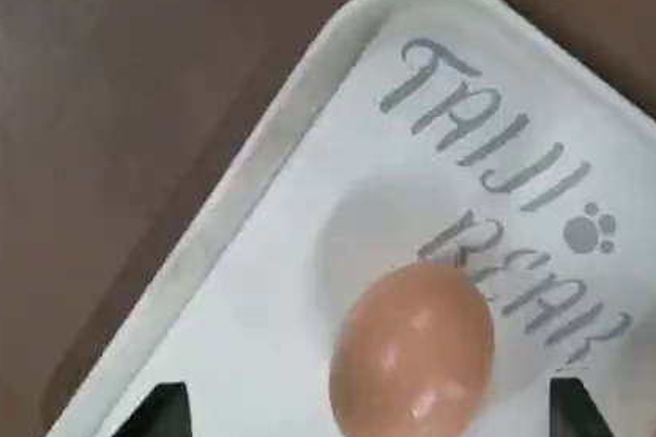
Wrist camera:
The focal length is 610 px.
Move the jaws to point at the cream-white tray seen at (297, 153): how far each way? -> Left by 2.4 cm / up by 5.6 cm.
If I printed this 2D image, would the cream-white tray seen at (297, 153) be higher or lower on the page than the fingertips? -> Higher.
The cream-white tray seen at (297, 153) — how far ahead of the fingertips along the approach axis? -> Approx. 3.0 cm.
